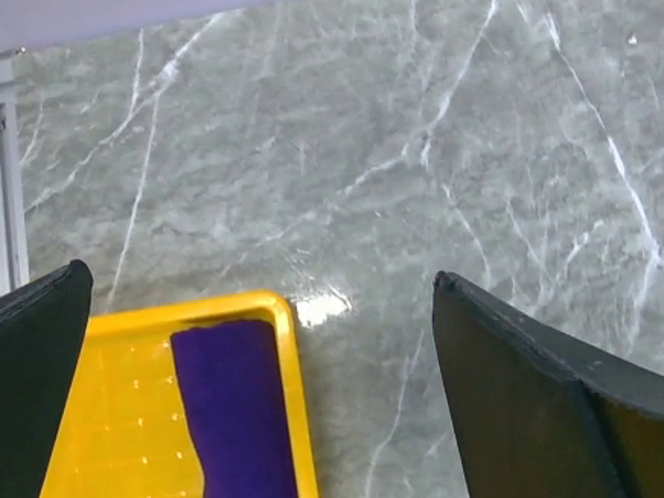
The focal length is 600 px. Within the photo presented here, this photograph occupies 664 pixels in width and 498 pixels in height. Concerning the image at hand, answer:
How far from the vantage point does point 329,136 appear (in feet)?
1.527

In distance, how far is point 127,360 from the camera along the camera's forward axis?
0.441 metres

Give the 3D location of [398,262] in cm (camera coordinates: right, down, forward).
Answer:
(4.9, 1.0, 45.3)

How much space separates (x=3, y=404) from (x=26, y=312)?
0.68 inches

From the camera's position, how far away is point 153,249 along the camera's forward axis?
454mm

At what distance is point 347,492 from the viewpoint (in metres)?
0.432

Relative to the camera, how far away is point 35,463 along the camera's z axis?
0.387 feet

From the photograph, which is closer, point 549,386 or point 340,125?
point 549,386

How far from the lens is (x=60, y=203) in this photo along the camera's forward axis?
1.503ft

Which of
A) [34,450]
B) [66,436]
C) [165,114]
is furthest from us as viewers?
[165,114]

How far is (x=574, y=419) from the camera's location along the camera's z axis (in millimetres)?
82

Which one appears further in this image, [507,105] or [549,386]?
[507,105]

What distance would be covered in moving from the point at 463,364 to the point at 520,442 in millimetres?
31

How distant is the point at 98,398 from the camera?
1.436 feet

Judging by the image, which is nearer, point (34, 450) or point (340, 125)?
point (34, 450)

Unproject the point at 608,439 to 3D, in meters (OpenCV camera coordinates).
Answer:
(0.032, 0.022, 0.074)

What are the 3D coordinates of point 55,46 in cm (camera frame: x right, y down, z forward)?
(-23.3, -17.1, 47.6)

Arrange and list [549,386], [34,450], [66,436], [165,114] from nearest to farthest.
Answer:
[549,386]
[34,450]
[66,436]
[165,114]

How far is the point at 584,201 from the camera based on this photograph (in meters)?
0.460

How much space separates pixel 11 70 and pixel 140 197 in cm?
16.9

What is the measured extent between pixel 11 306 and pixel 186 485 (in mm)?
363

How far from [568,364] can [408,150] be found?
1.259 ft

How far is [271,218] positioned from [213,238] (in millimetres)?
47
